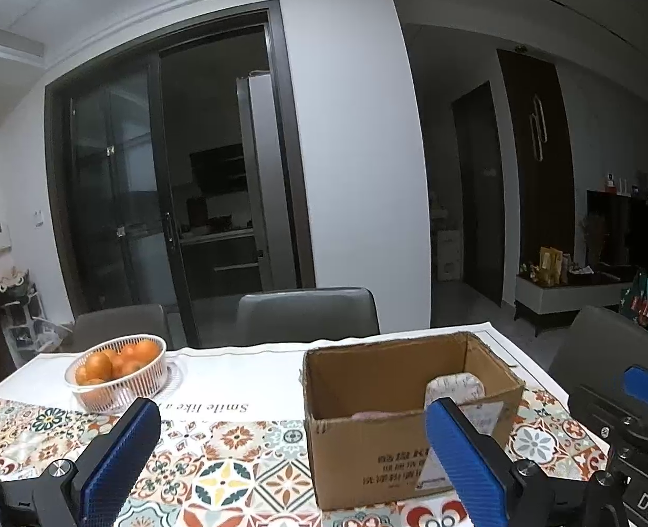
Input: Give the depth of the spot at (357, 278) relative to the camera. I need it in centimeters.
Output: About 159.4 centimeters
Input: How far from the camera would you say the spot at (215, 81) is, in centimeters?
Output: About 276.6 centimeters
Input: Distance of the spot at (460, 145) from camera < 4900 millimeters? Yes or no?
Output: Yes
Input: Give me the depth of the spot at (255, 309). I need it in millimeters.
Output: About 821 millimeters
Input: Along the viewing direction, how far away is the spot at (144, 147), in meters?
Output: About 1.538 meters
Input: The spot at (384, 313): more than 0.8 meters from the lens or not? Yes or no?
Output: Yes
